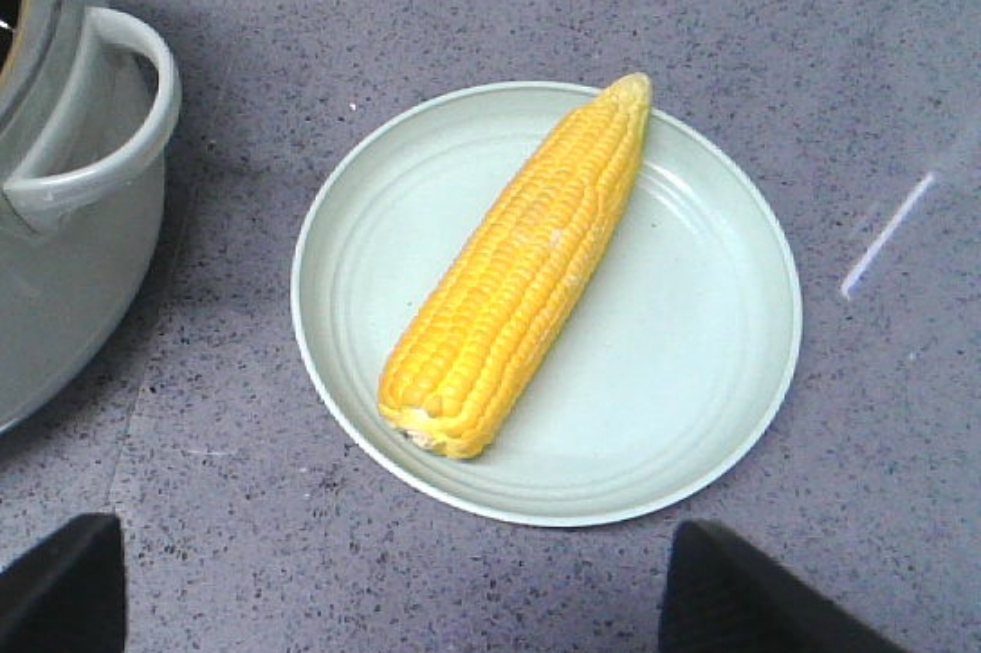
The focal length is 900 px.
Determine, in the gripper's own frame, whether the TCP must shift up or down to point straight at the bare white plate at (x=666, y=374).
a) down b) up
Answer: a
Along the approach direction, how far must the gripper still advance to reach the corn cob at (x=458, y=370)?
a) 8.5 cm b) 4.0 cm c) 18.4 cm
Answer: c
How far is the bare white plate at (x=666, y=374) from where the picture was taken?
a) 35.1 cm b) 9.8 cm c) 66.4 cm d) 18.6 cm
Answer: a
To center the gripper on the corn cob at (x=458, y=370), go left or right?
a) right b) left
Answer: a
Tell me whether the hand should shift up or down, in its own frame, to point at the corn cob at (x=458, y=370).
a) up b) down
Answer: b
